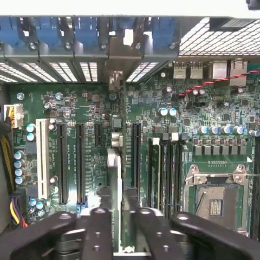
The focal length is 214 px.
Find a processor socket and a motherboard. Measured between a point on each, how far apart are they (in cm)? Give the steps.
Processor socket: pixel (215, 200), depth ≈ 24.5 cm
Motherboard: pixel (96, 108), depth ≈ 23.4 cm
Offset in the image plane ≈ 17.3 cm
Depth offset = 24.5 − 23.4 = 1.1 cm
Straight-line distance = √(offset in the image plane² + depth offset²) = √(17.3² + 1.1²) = 17.3 cm
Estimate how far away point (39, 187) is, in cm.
22.7
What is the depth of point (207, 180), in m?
0.24
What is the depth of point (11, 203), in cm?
21.3
